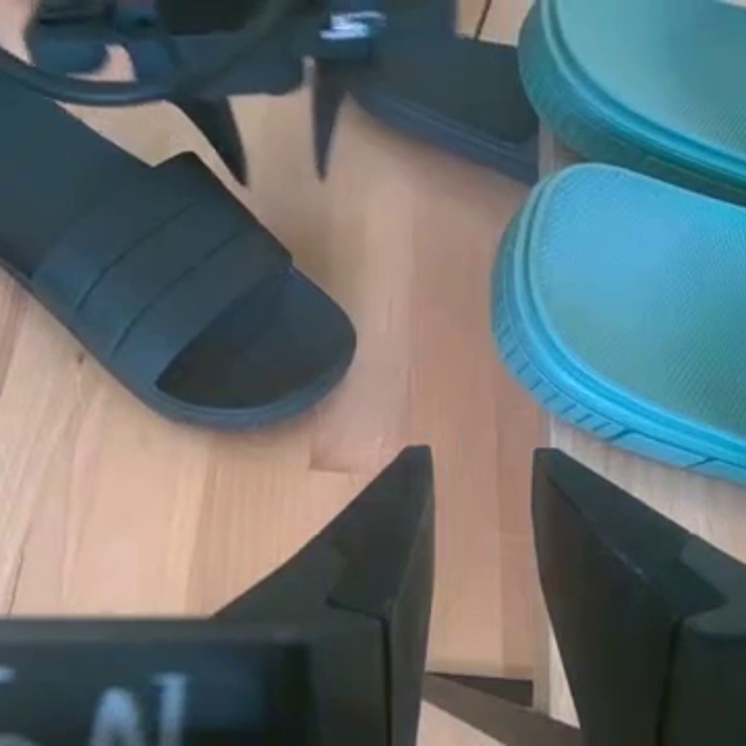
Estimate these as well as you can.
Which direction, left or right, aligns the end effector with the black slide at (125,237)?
Left
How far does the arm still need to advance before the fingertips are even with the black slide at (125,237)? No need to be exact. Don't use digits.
Twenty centimetres
